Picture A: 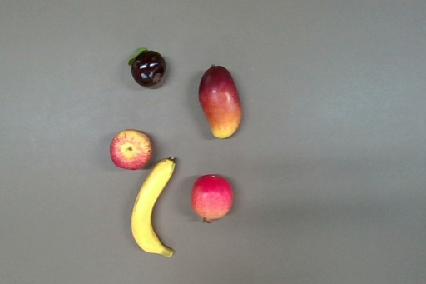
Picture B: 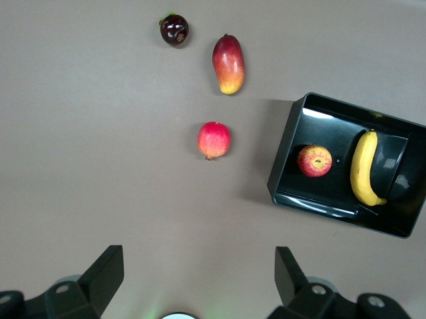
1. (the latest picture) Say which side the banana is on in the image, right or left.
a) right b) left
a
